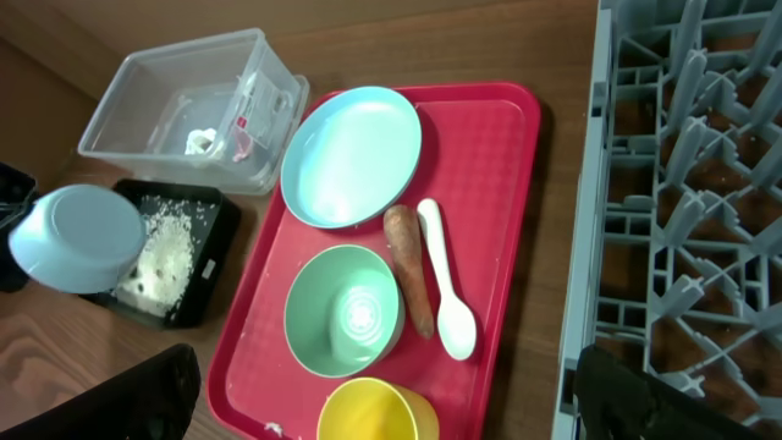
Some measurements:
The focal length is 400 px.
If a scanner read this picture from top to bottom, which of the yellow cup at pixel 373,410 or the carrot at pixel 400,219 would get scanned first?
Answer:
the carrot
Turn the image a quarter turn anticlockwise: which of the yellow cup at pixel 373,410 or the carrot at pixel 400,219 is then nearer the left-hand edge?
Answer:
the carrot
